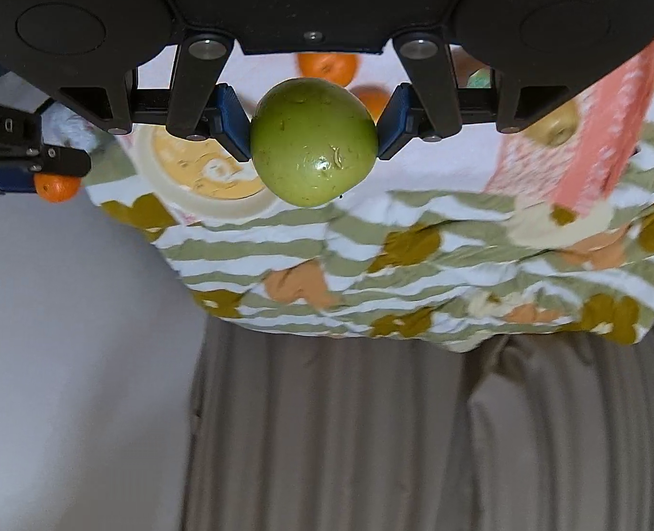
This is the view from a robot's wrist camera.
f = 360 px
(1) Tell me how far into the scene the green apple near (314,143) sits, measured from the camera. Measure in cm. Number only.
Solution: 12.0
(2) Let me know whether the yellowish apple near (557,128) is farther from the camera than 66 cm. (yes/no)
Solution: No.
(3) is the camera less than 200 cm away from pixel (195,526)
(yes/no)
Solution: Yes.
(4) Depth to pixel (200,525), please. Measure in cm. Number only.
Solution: 111.1
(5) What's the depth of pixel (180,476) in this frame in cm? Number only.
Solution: 118.4
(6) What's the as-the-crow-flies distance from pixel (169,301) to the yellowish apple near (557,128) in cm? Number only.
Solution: 130.7
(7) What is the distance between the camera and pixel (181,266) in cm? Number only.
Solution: 101.7
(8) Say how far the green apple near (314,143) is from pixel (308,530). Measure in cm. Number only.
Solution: 145.8
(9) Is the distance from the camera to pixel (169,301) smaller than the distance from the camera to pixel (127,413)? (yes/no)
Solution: No.
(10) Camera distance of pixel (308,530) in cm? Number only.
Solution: 110.7
